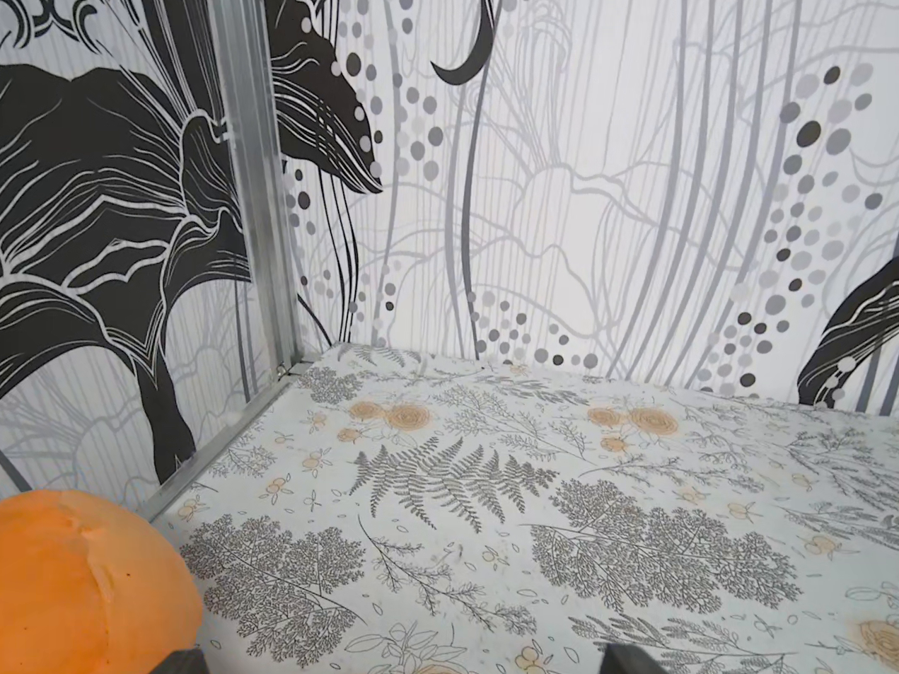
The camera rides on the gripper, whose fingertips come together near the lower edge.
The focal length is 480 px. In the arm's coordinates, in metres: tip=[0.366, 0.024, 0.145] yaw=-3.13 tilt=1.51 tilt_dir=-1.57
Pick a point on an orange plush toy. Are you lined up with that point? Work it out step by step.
Orange plush toy: pixel (18, 632)
Spot straight below the gripper: below the image
Offset right in the image ~ -0.134 m
Offset up in the image ~ 0.053 m
Image right, in the arm's axes = (cos(yaw), sin(yaw)) = (cos(-3.13), sin(-3.13)) = (-1.000, -0.012)
Image up, in the arm's axes = (-sin(yaw), cos(yaw)) = (0.012, -1.000)
Move = offset right * image right + offset up * image up = -0.134 * (-1.000, -0.012) + 0.053 * (0.012, -1.000) = (0.135, -0.051) m
Goal = tip + move = (0.366, 0.024) + (0.135, -0.051) = (0.501, -0.027) m
Distance to move = sqrt(0.135**2 + (-0.051)**2) = 0.144 m
Lined up (within 0.02 m)? 0.144 >= 0.02, so no
